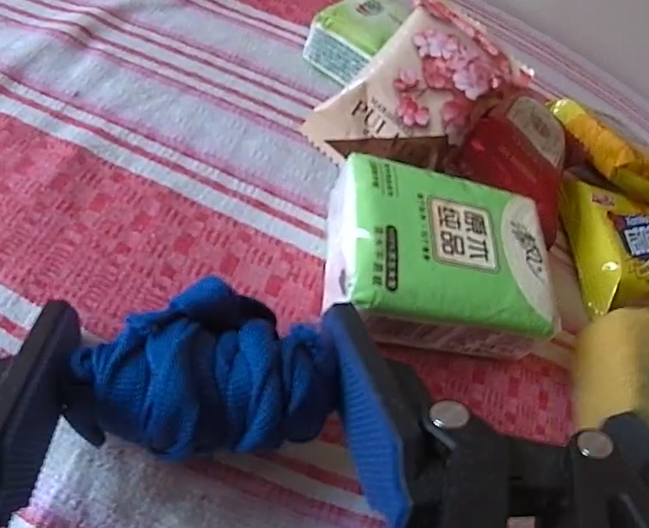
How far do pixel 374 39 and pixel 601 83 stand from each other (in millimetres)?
234

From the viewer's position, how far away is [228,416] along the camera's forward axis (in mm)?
98

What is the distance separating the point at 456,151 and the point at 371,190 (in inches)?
1.87

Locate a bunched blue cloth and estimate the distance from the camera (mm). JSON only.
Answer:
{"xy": [203, 382], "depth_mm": 96}

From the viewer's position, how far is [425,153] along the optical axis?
0.558 feet

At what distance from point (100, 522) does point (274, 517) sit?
4.0 centimetres

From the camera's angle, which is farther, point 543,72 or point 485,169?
point 543,72

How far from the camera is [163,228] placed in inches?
5.64

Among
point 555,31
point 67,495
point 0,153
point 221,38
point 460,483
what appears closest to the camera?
point 460,483

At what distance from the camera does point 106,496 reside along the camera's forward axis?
102 millimetres

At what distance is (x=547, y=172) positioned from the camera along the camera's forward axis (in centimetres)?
18.3

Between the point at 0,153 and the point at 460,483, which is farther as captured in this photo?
the point at 0,153

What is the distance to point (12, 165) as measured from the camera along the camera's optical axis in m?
0.134

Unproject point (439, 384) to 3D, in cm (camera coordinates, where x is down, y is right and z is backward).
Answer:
(3.6, 3.5, -14.9)

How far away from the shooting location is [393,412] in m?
0.085

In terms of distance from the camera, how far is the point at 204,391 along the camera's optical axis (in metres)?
0.096

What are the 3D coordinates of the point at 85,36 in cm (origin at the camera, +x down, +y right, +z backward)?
(-8.8, -9.1, -17.3)

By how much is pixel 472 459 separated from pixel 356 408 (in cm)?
2.8
